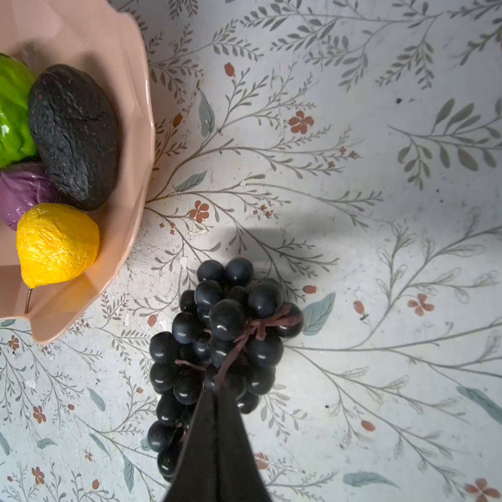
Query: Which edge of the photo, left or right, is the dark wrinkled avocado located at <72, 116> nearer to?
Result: Left
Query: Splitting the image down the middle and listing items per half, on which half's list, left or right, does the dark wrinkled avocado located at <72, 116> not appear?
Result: Right
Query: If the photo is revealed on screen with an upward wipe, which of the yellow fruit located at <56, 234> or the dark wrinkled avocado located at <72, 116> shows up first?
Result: The yellow fruit
